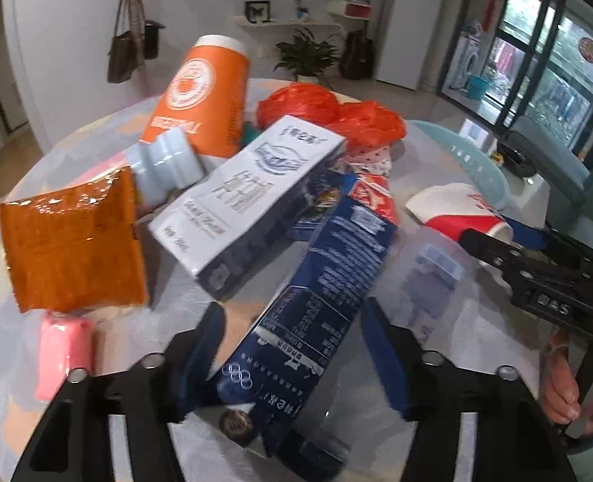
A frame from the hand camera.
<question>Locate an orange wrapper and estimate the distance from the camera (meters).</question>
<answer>column 69, row 249, 0.11m</answer>
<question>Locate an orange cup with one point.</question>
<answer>column 200, row 97</answer>
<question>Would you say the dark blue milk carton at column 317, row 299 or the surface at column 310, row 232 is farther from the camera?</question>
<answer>I'd go with the surface at column 310, row 232.</answer>
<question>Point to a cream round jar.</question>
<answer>The camera can't see the cream round jar from here.</answer>
